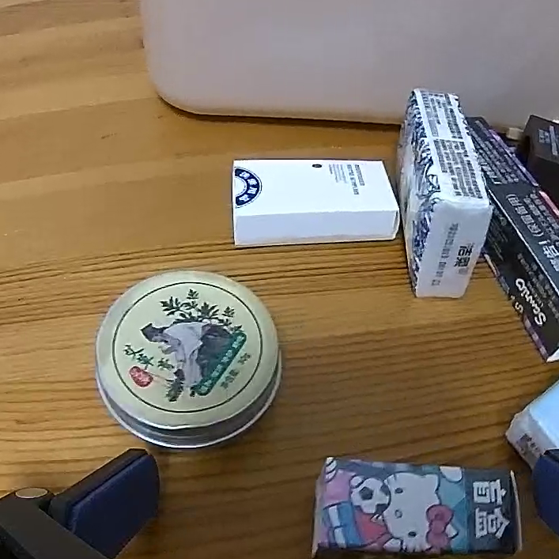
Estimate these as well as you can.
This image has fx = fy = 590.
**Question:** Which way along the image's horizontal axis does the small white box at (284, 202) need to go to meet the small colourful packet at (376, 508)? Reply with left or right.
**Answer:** right

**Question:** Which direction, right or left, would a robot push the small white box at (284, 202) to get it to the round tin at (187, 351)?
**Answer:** left

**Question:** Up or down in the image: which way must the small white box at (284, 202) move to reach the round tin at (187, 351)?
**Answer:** down

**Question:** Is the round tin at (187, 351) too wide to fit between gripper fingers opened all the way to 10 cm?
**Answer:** no

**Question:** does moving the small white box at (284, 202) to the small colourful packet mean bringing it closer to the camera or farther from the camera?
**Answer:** closer

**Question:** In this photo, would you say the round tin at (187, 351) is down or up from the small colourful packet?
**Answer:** up

